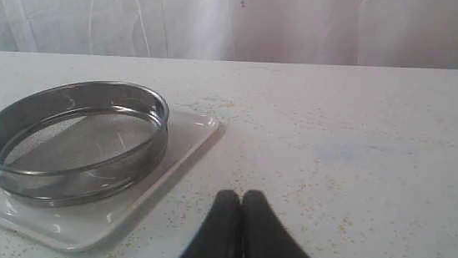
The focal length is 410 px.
> Relative to where the hand is now, is the white tray @ (x=93, y=225) left or right?
Left.
> Along the approach axis only, how far from the fingertips to the white tray @ (x=93, y=225)?
23.6 centimetres.
